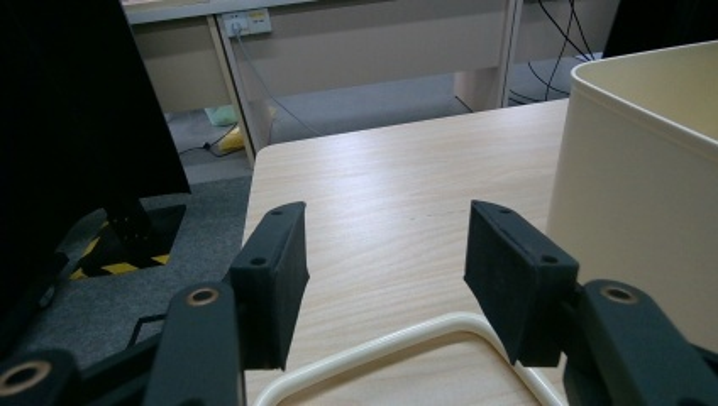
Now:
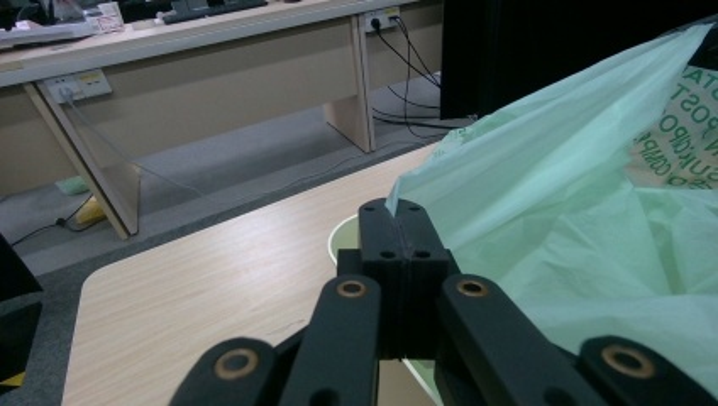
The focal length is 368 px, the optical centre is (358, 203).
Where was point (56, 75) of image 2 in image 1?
[232, 10]
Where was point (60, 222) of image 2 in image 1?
[206, 146]
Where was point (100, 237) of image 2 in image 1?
[235, 164]
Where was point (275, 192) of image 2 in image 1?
hidden
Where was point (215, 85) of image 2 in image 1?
[361, 36]
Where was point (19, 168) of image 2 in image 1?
[190, 90]
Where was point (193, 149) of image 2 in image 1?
[322, 103]
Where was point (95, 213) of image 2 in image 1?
[234, 144]
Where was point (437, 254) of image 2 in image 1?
on the gripper
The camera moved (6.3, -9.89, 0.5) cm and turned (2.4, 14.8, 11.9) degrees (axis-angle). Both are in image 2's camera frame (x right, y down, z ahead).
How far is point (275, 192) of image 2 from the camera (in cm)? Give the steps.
Match in image 1: hidden, so can't triangulate
Depth ≈ 175.9 cm
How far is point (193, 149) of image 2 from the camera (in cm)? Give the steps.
Match in image 1: (322, 103)
Lens distortion: small
With the camera's turn undone = (322, 103) rotated by (-2.4, -14.8, -11.9) degrees = (203, 133)
Parallax in y = 133 − 149 = -16 px
Pixels from centre = 133 − 203 = -70 px
Depth = (focal length × move down − pixels from centre × move ahead) ÷ parallax = (368 × (-9.89) − (-70) × 0.5) ÷ (-16) = (-3639.52 − (-35)) ÷ (-16) = -3604.52 ÷ (-16) = 225.3 cm
